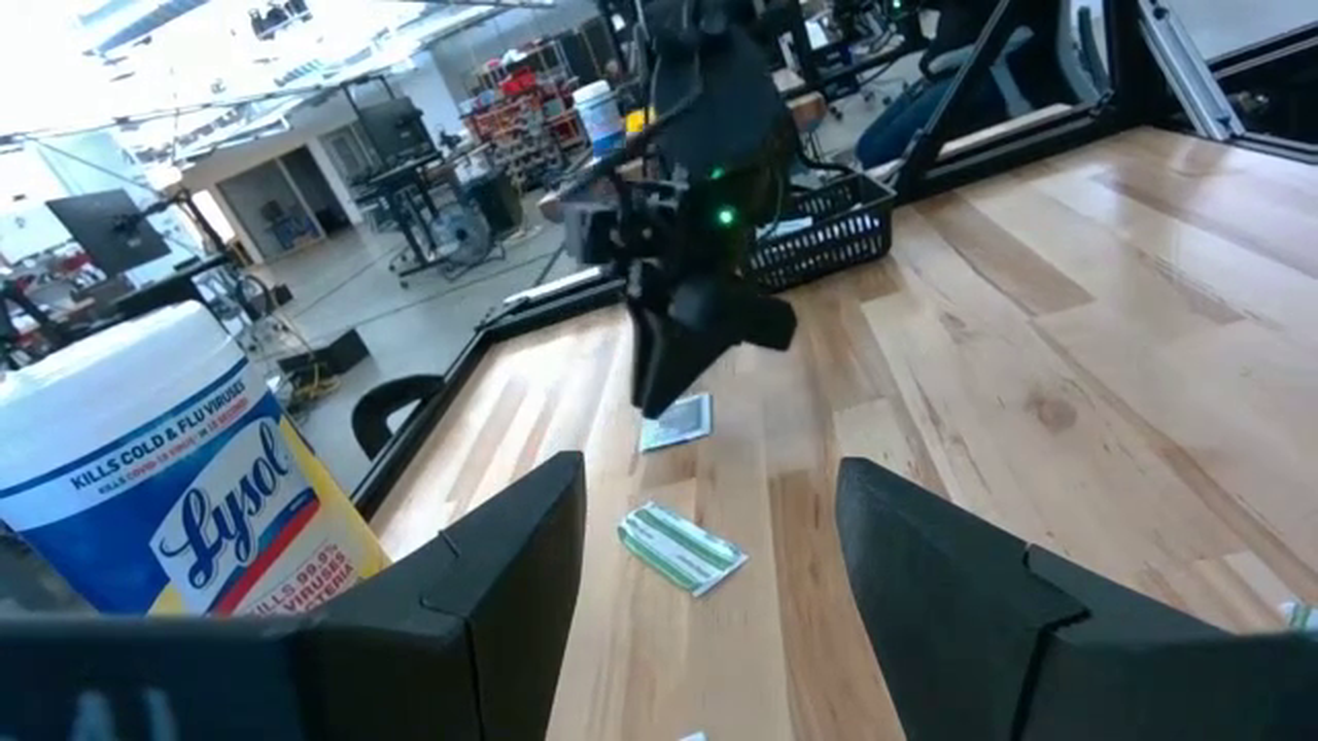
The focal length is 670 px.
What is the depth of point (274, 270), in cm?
449.3
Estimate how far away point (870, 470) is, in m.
0.100
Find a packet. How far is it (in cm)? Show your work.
Location: (678, 425)
Edges: (641, 435), (711, 412)
Apparent size = sqrt((711 - 641)**2 + (435 - 412)**2) = 74 px
Real size ~ 5.6 cm
Distance = focal length * real size / apparent size = 670 * 5.6 / 74 = 50.7 cm
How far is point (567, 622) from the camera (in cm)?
9.3
